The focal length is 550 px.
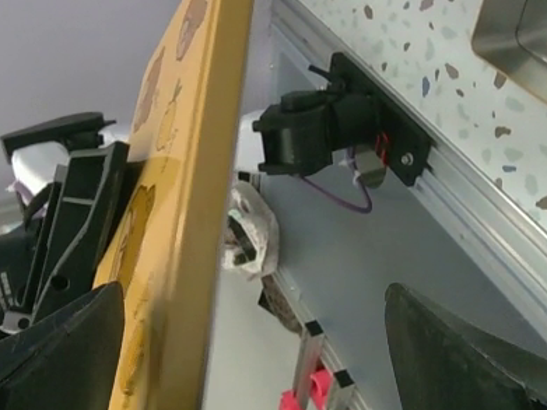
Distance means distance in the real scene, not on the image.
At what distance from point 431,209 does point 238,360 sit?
6.313 ft

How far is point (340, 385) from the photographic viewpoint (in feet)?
3.026

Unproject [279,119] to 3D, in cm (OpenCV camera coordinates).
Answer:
(0.5, -9.0, 58.6)

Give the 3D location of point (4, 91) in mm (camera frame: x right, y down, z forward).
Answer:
(-369, -155, 746)

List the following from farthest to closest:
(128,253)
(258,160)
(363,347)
(363,347)
(258,160)
(128,253)

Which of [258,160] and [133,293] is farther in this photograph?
[258,160]

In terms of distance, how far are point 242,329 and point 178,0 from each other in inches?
75.65

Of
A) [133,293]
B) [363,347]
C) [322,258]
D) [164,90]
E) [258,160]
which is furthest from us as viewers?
[322,258]

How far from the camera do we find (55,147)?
23.11 inches

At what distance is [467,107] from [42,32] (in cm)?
53.8

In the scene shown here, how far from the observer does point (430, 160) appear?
1.957 feet

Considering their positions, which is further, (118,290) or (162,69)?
(162,69)

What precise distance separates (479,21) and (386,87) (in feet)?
0.707

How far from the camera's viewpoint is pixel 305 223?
0.948m

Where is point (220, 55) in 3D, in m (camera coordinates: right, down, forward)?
(-0.017, -0.047, 0.175)

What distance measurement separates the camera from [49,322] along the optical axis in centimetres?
10.4

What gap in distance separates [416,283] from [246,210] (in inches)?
17.04

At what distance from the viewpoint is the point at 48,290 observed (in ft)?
0.821

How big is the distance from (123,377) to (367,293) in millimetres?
680

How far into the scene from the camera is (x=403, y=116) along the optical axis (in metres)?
0.611

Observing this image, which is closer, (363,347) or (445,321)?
(445,321)

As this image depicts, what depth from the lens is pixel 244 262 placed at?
1.074 meters

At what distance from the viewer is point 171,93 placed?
0.679 feet
